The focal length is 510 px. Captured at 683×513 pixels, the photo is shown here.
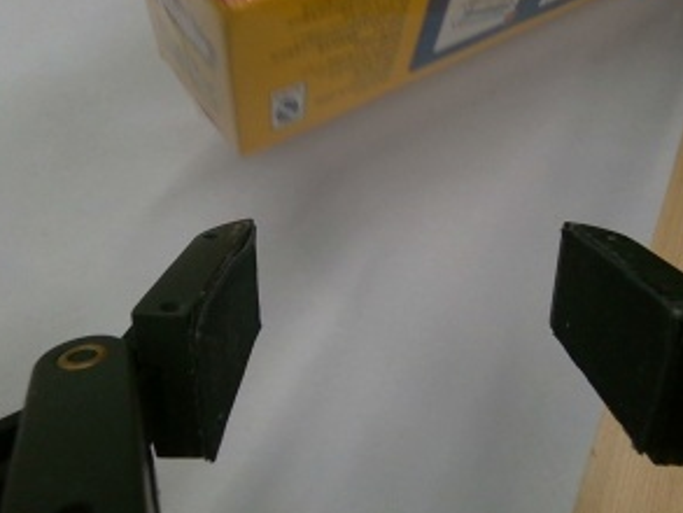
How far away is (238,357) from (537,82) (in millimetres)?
225

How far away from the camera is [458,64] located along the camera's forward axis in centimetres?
24.8

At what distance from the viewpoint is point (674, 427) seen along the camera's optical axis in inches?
2.85

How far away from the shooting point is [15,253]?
0.599 ft

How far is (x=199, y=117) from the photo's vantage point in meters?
0.214

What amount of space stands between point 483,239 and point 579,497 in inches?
4.20

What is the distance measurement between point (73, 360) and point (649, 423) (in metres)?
0.084

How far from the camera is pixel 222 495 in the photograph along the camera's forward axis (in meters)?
0.164

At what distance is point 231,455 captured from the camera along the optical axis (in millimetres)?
169

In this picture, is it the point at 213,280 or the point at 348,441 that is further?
the point at 348,441

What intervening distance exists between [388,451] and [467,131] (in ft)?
0.473

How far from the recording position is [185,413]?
0.074 m

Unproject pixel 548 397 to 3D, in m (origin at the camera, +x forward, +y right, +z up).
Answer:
(0.192, 0.080, -0.054)

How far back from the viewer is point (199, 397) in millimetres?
74

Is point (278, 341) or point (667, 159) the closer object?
point (278, 341)

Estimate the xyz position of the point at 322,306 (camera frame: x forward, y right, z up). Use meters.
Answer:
(0.192, -0.007, -0.019)

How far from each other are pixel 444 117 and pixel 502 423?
0.445ft

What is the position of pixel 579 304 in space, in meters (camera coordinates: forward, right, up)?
(0.094, 0.045, -0.009)

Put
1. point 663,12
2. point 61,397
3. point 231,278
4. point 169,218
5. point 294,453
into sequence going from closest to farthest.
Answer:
point 61,397, point 231,278, point 294,453, point 169,218, point 663,12

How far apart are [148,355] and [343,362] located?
4.69 inches

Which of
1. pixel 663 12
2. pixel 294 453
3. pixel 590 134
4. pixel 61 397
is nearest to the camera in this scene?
pixel 61 397

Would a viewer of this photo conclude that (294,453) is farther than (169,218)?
No

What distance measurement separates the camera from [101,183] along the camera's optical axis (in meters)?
0.197
